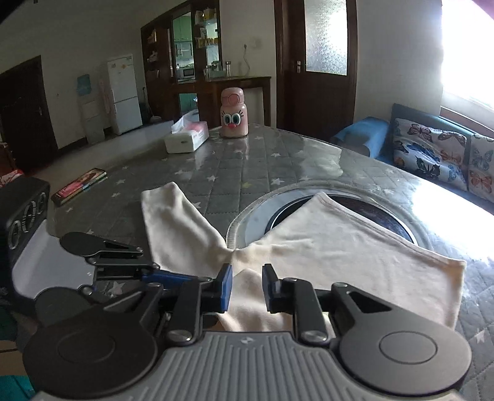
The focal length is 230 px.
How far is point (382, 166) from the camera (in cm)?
51.1
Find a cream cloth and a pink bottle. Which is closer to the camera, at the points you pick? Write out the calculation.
Cream cloth: pixel (324, 244), depth ≈ 30.5 cm
Pink bottle: pixel (234, 109), depth ≈ 63.5 cm
Depths: 30.5 < 63.5
Closer to the camera: cream cloth
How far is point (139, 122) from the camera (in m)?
3.677
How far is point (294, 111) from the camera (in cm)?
234.6
